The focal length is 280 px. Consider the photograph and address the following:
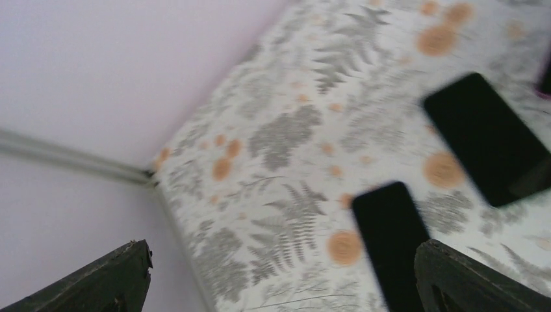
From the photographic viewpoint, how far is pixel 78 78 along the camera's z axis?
41.6 centimetres

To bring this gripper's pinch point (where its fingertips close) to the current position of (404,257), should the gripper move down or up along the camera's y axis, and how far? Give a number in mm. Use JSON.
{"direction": "down", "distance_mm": 76}

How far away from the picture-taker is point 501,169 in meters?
0.282

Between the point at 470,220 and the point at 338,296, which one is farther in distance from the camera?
the point at 338,296

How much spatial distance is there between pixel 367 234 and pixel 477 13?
30.5 cm

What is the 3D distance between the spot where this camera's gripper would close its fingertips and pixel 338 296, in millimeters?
276

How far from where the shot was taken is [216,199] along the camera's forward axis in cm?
46.3

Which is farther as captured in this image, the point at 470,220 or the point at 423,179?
the point at 423,179

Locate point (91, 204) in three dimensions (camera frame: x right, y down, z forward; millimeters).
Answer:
(-304, 80, 456)

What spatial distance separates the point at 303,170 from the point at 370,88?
0.146m

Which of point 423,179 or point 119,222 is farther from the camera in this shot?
point 119,222

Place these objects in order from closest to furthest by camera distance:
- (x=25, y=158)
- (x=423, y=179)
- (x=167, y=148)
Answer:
1. (x=423, y=179)
2. (x=25, y=158)
3. (x=167, y=148)

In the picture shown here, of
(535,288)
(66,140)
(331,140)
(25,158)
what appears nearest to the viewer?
(535,288)

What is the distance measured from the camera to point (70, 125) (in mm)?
456

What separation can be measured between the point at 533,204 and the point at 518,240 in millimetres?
37

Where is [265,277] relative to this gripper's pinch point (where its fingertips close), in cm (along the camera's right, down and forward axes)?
(-1.7, 13.1, 28.4)

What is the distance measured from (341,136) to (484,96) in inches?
6.54

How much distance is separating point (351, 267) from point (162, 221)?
0.381 meters

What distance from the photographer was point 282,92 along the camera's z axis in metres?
0.461

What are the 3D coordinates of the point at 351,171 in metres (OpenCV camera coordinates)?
(0.097, 0.021, 0.365)

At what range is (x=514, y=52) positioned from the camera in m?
0.313

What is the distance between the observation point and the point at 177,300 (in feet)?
1.441

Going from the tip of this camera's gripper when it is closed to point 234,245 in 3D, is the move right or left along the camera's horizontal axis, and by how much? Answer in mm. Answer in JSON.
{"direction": "left", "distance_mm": 65}

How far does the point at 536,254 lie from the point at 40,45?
60.7cm

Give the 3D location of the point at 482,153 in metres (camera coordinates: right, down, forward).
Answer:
(0.217, -0.002, 0.293)

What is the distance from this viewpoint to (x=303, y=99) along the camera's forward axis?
0.436 m

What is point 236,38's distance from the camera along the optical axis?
511mm
